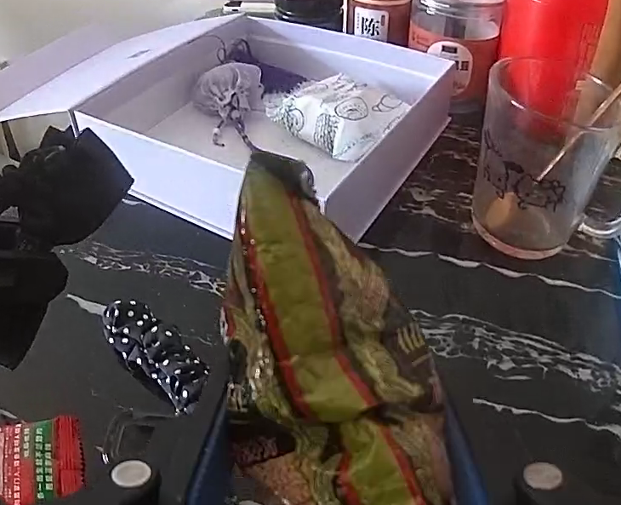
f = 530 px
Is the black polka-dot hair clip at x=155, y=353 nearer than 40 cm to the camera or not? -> Yes.
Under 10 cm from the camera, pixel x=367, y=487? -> Yes.
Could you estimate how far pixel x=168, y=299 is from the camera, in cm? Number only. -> 30.8
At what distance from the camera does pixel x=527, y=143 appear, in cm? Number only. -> 26.6
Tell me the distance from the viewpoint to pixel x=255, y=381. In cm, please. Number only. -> 9.6
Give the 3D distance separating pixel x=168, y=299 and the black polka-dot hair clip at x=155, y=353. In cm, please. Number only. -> 6.0
